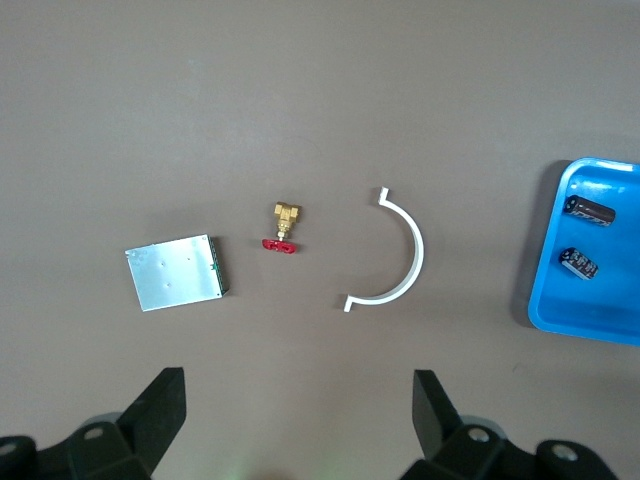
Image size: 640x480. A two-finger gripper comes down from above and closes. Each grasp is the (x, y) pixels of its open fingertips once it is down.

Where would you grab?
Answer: [[278, 255], [282, 232]]

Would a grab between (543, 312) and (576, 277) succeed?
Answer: No

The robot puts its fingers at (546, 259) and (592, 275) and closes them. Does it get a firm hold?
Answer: Yes

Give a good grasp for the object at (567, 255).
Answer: [[561, 274], [583, 250]]

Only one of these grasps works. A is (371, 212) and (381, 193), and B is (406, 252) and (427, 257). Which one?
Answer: B

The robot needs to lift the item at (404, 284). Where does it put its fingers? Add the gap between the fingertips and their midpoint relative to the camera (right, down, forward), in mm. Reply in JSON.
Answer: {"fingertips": [[404, 261], [424, 267]], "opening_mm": 32, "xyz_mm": [141, 31, 600]}

